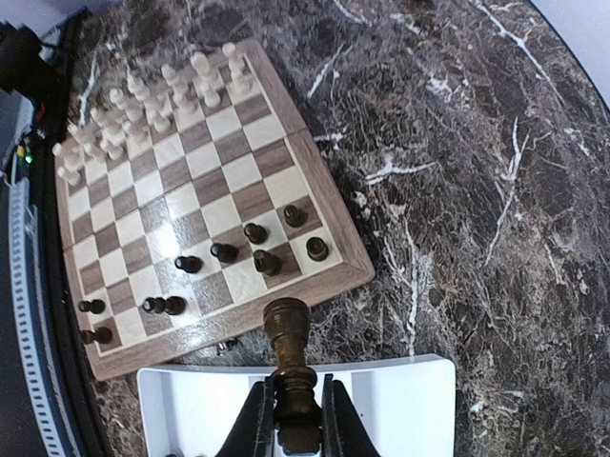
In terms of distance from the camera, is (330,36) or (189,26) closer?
(330,36)

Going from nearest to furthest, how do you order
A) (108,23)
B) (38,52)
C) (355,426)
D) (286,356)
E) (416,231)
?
(355,426), (286,356), (416,231), (38,52), (108,23)

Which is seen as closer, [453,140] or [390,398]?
[390,398]

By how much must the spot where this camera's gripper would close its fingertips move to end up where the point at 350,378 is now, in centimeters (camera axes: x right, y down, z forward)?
(4.5, 7.4, 16.2)

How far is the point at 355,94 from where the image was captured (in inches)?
12.41

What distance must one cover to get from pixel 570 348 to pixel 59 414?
57.0 centimetres

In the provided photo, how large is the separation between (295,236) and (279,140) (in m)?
0.089

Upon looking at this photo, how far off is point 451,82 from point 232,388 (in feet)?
1.252

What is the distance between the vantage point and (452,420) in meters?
0.204

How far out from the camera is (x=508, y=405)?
230 mm

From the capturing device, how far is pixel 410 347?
0.257m

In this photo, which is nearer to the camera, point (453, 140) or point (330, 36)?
point (453, 140)

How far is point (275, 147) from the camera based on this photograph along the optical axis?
28.5cm

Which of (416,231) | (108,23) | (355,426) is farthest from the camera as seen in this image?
(108,23)

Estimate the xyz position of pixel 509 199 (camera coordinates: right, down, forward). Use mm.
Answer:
(208, -29, 272)

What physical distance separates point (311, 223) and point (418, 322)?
0.415 ft

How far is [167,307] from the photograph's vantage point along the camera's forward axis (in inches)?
9.73

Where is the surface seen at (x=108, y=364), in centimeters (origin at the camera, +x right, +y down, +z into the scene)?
(-18.2, 13.0, 26.2)

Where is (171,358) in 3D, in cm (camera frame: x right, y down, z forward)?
(-11.0, 11.3, 25.7)

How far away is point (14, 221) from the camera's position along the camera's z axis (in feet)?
1.125

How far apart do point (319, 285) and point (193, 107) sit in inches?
8.45

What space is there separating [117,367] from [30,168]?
0.325m

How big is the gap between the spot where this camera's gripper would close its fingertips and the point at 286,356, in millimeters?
13

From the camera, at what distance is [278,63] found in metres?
0.336

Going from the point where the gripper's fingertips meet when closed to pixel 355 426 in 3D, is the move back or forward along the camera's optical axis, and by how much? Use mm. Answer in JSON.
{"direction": "back", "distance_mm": 27}

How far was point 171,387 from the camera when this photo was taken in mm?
274

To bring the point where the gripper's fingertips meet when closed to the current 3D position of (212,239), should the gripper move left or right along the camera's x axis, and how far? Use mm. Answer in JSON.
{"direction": "left", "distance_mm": 73}
